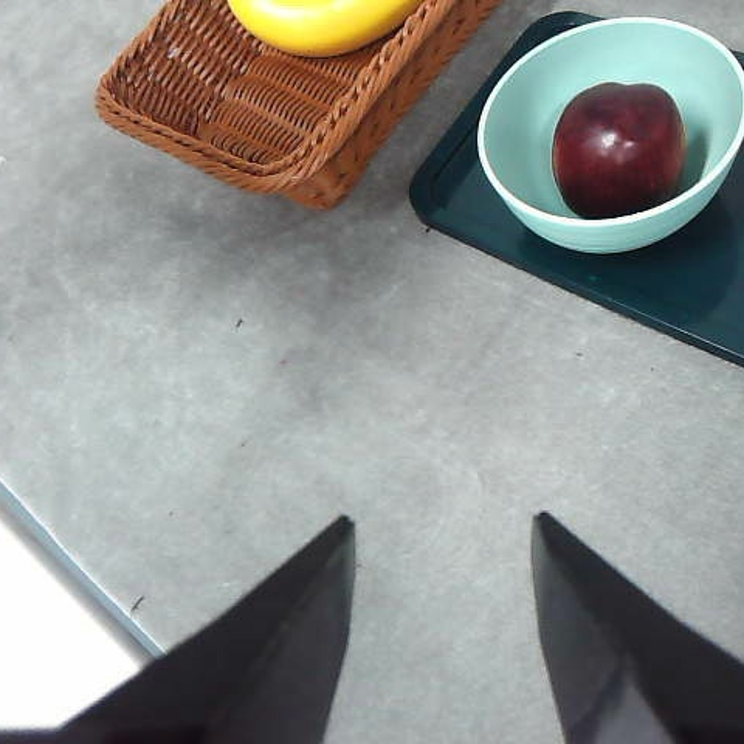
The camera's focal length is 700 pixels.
Query: Left or right of the gripper: the basket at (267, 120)?
Result: Left
Query: Closer to the TCP: the teal bowl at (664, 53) or the banana?
Result: The teal bowl
Query: Along the approach vector, what's the offset from the TCP to the basket, in centimeters?
Result: 38.5 cm
